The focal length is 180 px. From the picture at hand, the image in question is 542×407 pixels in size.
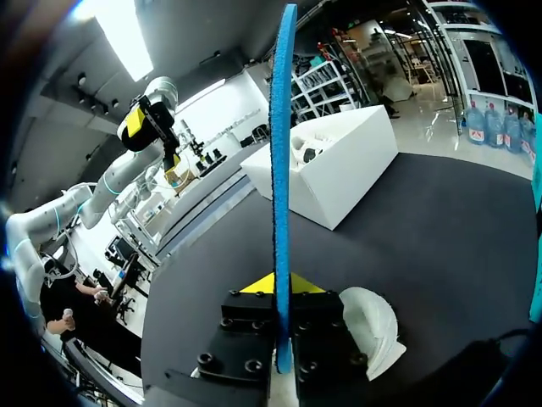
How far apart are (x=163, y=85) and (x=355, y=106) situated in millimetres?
3160

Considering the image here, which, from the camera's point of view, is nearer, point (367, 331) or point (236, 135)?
point (367, 331)

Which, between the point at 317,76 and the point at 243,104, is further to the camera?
the point at 243,104

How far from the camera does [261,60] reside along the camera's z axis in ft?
11.997

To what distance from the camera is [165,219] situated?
142.53 inches

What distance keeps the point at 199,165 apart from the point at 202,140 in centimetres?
74.7

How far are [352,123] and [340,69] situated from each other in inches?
114.18

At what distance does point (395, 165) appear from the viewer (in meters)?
0.369

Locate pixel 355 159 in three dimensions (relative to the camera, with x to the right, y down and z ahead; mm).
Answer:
(136, -93, 311)

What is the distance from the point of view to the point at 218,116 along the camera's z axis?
384.2 centimetres

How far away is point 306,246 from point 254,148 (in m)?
1.586

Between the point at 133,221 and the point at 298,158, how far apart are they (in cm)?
189.6

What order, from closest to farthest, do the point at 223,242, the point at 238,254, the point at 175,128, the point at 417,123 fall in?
the point at 238,254 < the point at 223,242 < the point at 175,128 < the point at 417,123

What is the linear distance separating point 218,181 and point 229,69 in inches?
160.58

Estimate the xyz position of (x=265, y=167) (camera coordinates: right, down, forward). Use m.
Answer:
(-0.040, -0.091, 0.385)

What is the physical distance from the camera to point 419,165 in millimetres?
319

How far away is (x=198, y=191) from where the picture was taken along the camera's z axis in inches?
66.12

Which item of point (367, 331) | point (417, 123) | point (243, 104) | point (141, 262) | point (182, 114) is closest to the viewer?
point (367, 331)

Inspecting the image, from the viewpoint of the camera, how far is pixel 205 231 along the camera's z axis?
692 mm

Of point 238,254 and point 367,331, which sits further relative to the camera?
point 238,254

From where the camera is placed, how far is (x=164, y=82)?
276 mm

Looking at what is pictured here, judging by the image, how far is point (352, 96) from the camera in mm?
2519

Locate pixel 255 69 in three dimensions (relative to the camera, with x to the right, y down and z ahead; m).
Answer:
(-0.783, -3.838, 3.750)
